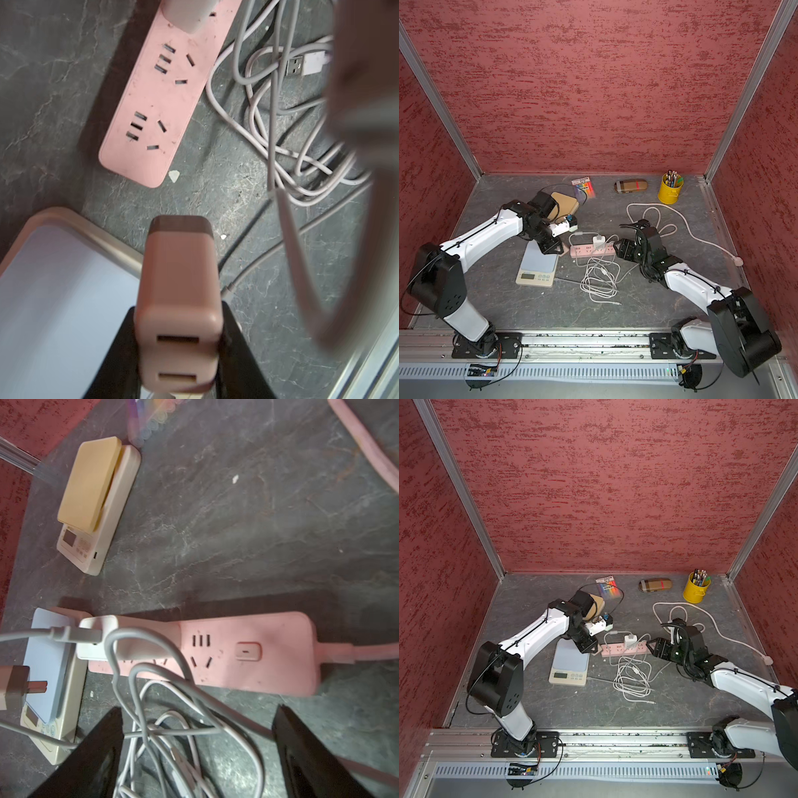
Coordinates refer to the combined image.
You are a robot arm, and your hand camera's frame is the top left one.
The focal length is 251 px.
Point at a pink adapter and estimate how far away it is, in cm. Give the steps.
Position in the image: (179, 292)
Opposite edges: (135, 307), (222, 307)
Apparent size = 222 - 135 = 87 px
Real size ~ 2.5 cm
Distance = focal length * real size / apparent size = 251 * 2.5 / 87 = 7.2 cm
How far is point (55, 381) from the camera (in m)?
0.159
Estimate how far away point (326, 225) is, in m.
0.221
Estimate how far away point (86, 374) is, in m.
0.162
